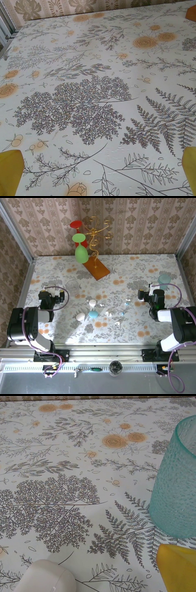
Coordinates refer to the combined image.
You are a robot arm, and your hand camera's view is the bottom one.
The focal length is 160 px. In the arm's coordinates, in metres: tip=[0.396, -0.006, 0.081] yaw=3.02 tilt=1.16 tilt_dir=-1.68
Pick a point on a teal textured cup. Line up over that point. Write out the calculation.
Teal textured cup: at (181, 475)
Where the gripper would land: (77, 581)
Gap right in the image: about 0.074 m
Gap up in the image: about 0.047 m
Image right, in the arm's axes = (cos(yaw), sin(yaw)) = (cos(3.02), sin(3.02)) = (-0.993, 0.121)
Image up, in the arm's axes = (-sin(yaw), cos(yaw)) = (-0.121, -0.993)
Move = gap right * image right + gap up * image up = 0.074 * (-0.993, 0.121) + 0.047 * (-0.121, -0.993) = (-0.079, -0.038) m
New position = tip + move = (0.396, -0.006) + (-0.079, -0.038) = (0.317, -0.044) m
Length of the move = sqrt((-0.079)^2 + (-0.038)^2) = 0.088 m
Already lined up (within 0.02 m)? 0.088 >= 0.02, so no
